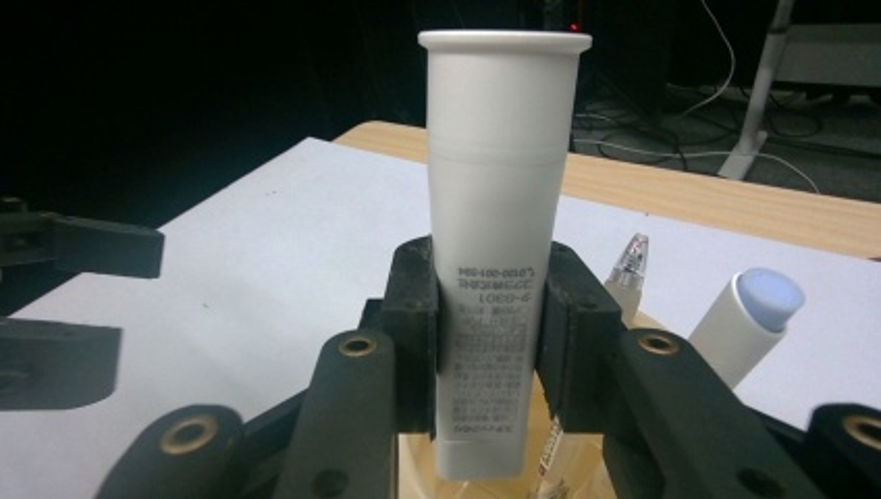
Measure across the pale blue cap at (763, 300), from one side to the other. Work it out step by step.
True size ≈ 1.0 cm
Edge pixels: (750, 314), (787, 277)
Size in the image = √((787 − 750)² + (314 − 277)²) = 52 px
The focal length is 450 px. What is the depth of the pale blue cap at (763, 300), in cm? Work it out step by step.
Distance from the camera = focal length × true size / size in the image = 450 × 1.0 / 52 = 8.7 cm
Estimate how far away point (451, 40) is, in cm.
6.3
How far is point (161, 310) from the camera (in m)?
0.34
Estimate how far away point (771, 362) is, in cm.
22.3
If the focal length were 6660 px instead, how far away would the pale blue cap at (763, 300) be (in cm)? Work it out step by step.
Distance from the camera = focal length × true size / size in the image = 6660 × 1.0 / 52 = 128.1 cm
